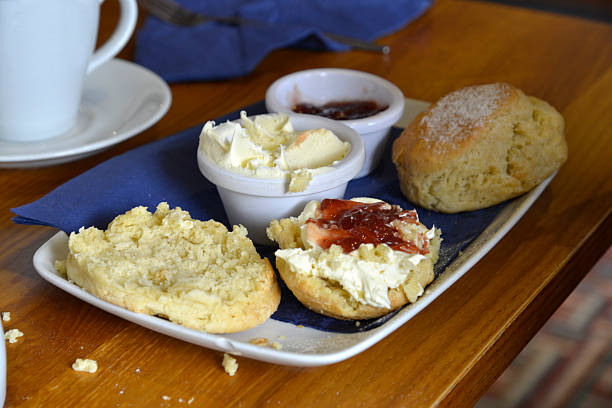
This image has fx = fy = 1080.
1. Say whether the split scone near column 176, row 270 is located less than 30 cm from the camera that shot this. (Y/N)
N
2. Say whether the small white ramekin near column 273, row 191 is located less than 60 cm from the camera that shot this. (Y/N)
Y
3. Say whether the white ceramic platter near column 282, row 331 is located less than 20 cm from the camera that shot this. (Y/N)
N
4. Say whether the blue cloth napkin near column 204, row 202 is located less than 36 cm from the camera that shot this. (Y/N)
N
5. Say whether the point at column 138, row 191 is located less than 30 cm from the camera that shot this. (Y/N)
N
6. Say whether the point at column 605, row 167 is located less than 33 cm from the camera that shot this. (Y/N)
N
